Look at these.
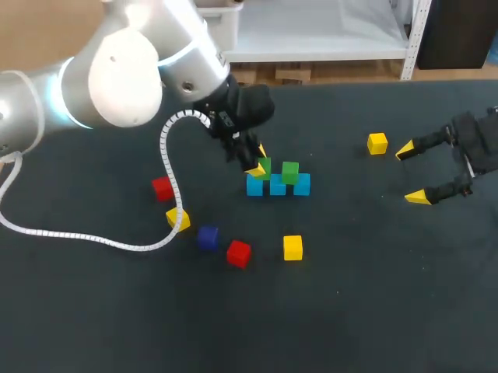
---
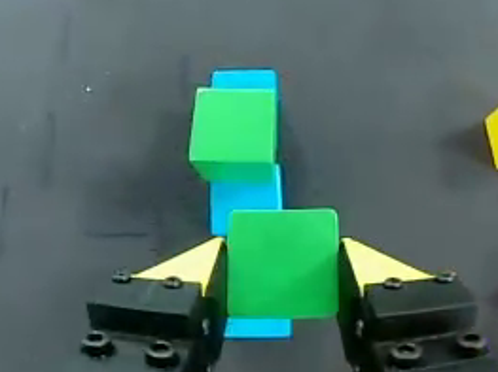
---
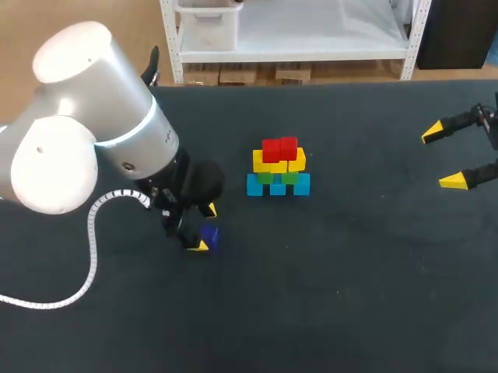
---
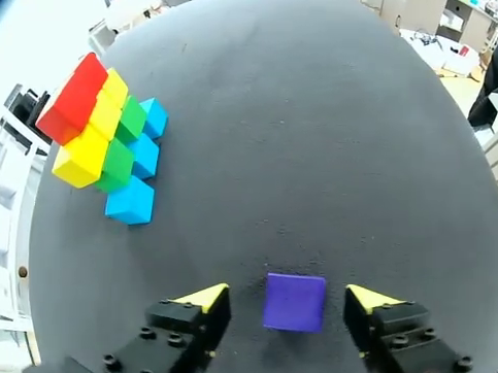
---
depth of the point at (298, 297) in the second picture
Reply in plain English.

From the lens, the point at (298, 297) in the second picture is about 10.3 centimeters away.

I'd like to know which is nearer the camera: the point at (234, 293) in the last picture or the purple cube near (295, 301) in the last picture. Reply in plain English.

Between the purple cube near (295, 301) in the last picture and the point at (234, 293) in the last picture, the nearer to the camera turns out to be the purple cube near (295, 301) in the last picture.

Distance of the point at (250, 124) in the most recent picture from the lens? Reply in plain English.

Along the camera's viewing axis, the point at (250, 124) in the most recent picture is 18.8 centimeters out.

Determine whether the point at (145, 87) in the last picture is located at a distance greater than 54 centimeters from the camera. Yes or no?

no

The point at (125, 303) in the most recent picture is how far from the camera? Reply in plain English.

Along the camera's viewing axis, the point at (125, 303) in the most recent picture is 14.8 centimeters out.

